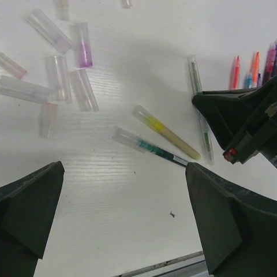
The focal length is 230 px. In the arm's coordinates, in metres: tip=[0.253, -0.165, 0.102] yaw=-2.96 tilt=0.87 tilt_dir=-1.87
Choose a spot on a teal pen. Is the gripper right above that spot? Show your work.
Teal pen: at (149, 147)
Spot straight below the gripper: (83, 146)
Error right in the image ≈ 0.077 m
Error up in the image ≈ -0.008 m
Image right, in the arm's axes = (cos(yaw), sin(yaw)) = (cos(-2.96), sin(-2.96)) = (-0.984, -0.181)
Image up, in the arm's axes = (-sin(yaw), cos(yaw)) = (0.181, -0.984)
Move = error right * image right + error up * image up = 0.077 * (-0.984, -0.181) + (-0.008) * (0.181, -0.984) = (-0.077, -0.006) m
Goal = tip + move = (0.253, -0.165) + (-0.077, -0.006) = (0.176, -0.171) m
Distance to move = sqrt((-0.077)^2 + (-0.006)^2) = 0.077 m
Lined up (within 0.02 m)? 0.077 >= 0.02, so no
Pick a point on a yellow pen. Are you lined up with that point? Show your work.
Yellow pen: at (166, 132)
Spot straight below the gripper: (83, 146)
Error right in the image ≈ 0.100 m
Error up in the image ≈ 0.008 m
Image right, in the arm's axes = (cos(yaw), sin(yaw)) = (cos(-2.96), sin(-2.96)) = (-0.984, -0.181)
Image up, in the arm's axes = (-sin(yaw), cos(yaw)) = (0.181, -0.984)
Move = error right * image right + error up * image up = 0.100 * (-0.984, -0.181) + 0.008 * (0.181, -0.984) = (-0.097, -0.026) m
Goal = tip + move = (0.253, -0.165) + (-0.097, -0.026) = (0.156, -0.191) m
Distance to move = sqrt((-0.097)^2 + (-0.026)^2) = 0.100 m
Lined up (within 0.02 m)? 0.100 >= 0.02, so no
